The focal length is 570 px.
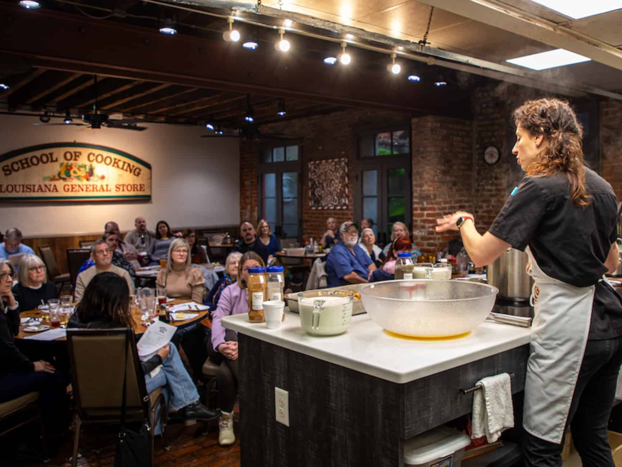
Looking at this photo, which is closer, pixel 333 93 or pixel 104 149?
pixel 333 93

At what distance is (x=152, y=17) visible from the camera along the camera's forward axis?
198 inches

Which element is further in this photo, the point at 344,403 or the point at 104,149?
the point at 104,149

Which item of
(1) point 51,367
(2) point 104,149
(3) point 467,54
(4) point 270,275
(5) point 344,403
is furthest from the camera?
(2) point 104,149

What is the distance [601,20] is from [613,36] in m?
0.34

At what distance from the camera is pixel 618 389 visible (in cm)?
268

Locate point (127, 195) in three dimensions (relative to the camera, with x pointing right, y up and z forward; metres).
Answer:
(-3.48, 0.72, 11.06)

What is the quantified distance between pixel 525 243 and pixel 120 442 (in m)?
2.23

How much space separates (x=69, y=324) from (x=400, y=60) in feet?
15.5

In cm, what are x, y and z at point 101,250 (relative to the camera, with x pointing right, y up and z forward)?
(-180, -14, 502)

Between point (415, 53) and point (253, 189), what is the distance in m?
7.99

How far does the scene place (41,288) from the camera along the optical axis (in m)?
4.80

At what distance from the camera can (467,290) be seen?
2.31 metres

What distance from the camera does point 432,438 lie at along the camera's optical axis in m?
1.90

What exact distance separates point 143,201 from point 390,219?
5.08m

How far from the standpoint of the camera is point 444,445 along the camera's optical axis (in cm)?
186

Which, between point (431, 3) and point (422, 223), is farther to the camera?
point (422, 223)

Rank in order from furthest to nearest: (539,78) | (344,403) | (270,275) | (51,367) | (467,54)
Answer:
(539,78) → (467,54) → (51,367) → (270,275) → (344,403)

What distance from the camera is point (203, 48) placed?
587 centimetres

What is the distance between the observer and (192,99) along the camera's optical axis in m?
9.04

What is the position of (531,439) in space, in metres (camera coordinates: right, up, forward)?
(0.79, -0.74, 2.02)

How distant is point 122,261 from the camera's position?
21.5ft

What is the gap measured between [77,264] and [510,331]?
22.8 ft
